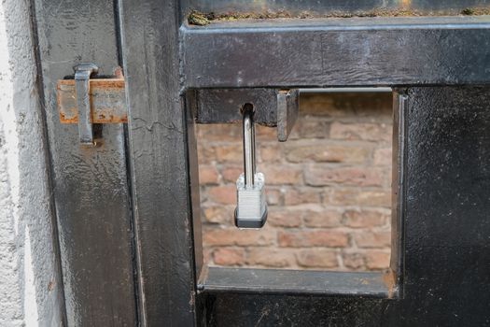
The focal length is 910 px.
Depth of the red brick at pixel (325, 152) from the viewer? Round it.
Answer: 204 centimetres
Distance of the rusted metal plate from the lens? Round it.
Answer: 99 centimetres
is point (58, 189) further away than 200 centimetres from cam
Answer yes or no.
Answer: no
So how far away from us is point (488, 139) in this picture? Round it.
Answer: 99 centimetres
In this image, is point (38, 210) over 200 centimetres away from the camera? Answer yes or no.
Answer: no
How far off is point (167, 86) from whoever took this picture? Round it.
Answer: 98 centimetres
